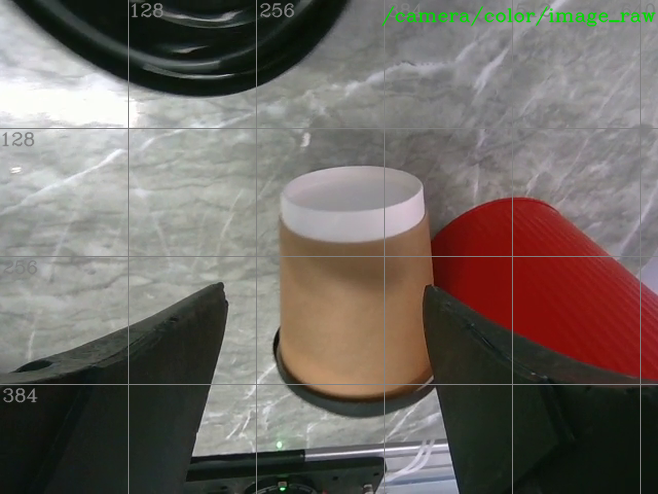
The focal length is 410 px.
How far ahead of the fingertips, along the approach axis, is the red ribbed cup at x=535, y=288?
1.6 cm
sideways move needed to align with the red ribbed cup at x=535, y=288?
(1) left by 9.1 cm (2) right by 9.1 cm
2
